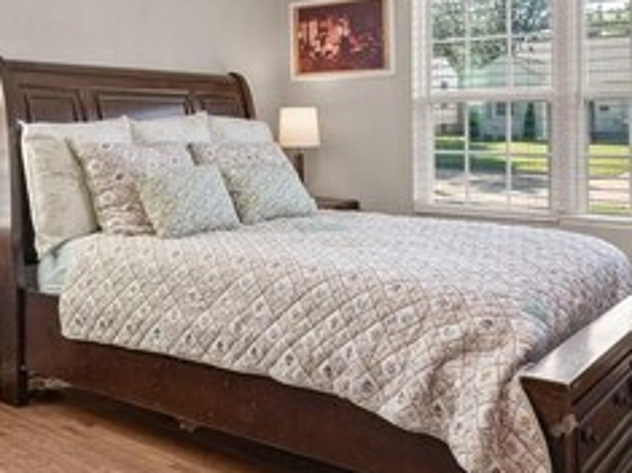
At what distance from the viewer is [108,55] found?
13.2ft

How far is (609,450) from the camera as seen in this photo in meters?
2.51

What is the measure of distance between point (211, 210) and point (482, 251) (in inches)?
43.3

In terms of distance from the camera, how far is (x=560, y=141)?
420cm

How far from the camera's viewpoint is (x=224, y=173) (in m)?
3.61

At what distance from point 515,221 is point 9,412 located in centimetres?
263

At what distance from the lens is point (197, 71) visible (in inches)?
179

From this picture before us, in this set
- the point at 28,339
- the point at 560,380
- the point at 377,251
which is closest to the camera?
the point at 560,380

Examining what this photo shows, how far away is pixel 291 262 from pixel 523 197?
205 cm

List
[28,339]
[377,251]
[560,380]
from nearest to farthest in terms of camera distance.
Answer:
[560,380], [377,251], [28,339]

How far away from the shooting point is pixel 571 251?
303 centimetres

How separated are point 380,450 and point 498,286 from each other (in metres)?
0.60

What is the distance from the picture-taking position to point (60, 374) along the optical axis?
11.0 ft

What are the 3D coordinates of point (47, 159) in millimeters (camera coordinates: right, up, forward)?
(-1147, 332, 3364)

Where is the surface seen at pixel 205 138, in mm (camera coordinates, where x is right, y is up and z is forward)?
(-554, 497, 3966)

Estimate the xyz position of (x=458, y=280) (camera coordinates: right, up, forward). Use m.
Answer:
(0.41, -0.12, 2.44)

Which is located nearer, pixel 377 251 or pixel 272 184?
pixel 377 251

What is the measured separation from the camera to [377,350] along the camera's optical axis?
2416mm

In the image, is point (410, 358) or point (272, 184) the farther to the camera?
point (272, 184)

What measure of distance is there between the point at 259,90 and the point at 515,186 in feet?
5.52

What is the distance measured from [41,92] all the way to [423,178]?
2184 mm

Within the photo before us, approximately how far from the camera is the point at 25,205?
11.4ft
